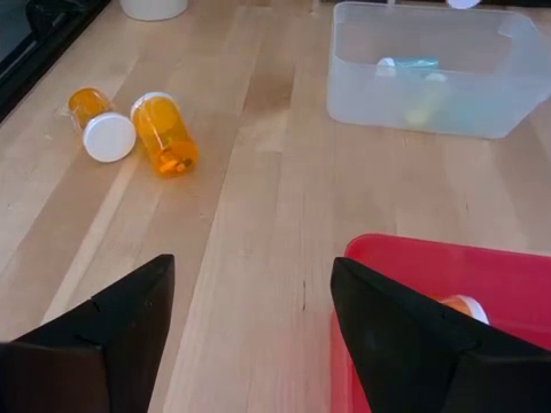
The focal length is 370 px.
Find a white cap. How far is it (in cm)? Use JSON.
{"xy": [109, 133], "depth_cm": 31.9}
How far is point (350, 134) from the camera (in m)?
0.360
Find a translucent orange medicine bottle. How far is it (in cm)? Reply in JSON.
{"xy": [163, 133], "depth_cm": 31.4}
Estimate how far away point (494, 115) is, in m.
0.330
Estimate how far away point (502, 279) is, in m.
0.211
